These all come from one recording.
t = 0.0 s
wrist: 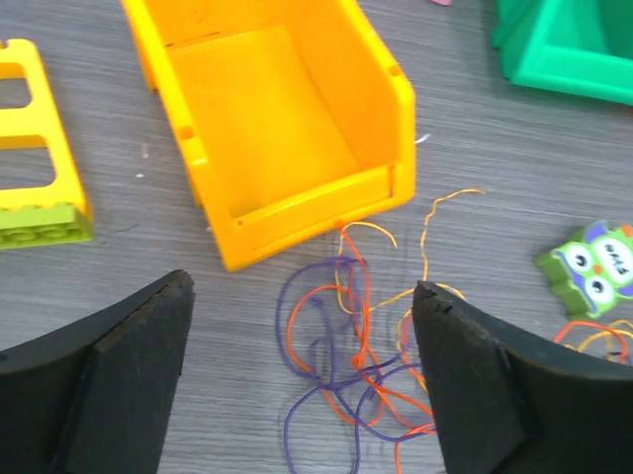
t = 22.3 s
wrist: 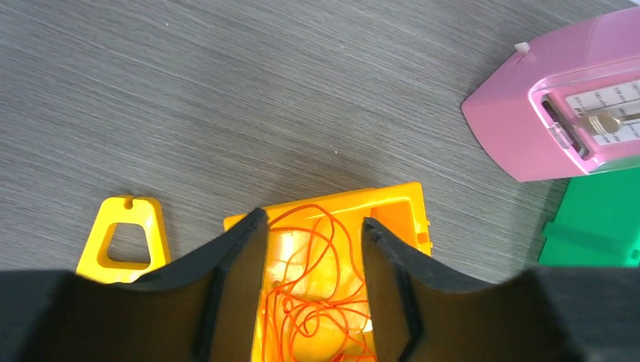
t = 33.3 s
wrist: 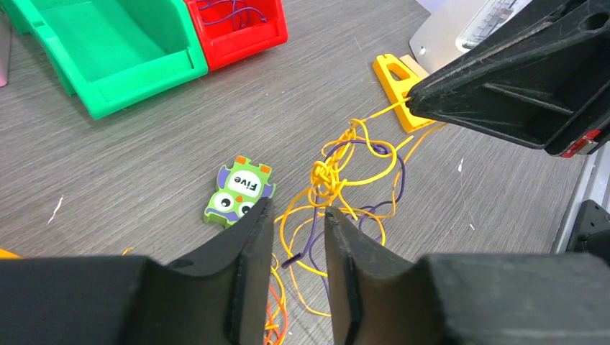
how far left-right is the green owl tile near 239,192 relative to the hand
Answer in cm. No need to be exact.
6 to the left

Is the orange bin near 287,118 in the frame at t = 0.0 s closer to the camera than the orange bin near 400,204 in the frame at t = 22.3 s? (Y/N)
N

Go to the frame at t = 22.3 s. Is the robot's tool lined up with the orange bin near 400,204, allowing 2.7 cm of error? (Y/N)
N

